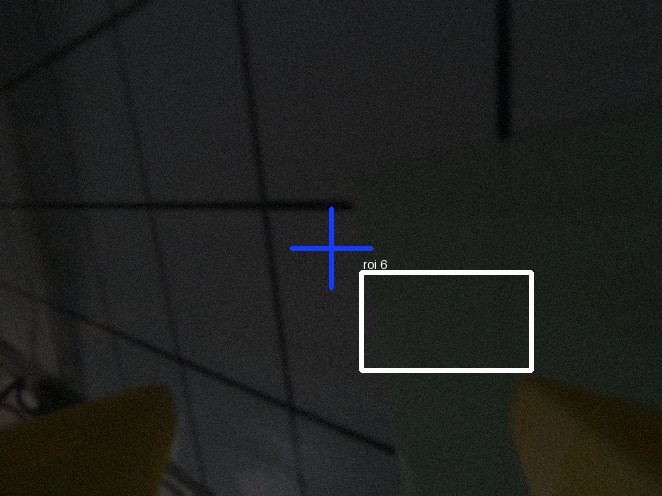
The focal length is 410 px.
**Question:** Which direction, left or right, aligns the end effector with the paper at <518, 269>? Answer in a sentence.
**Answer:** With respect to the fingers, the paper at <518, 269> is located on the right.

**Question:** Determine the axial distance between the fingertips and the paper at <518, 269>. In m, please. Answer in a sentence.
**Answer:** Depth-wise, along the approach, the paper at <518, 269> lies in front of the fingers by 0.035 m.

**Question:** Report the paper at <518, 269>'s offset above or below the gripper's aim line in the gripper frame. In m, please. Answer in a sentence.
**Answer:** In the wrist view, the vertical jog that puts the tool tip in line with the paper at <518, 269> is 0.016 m up.

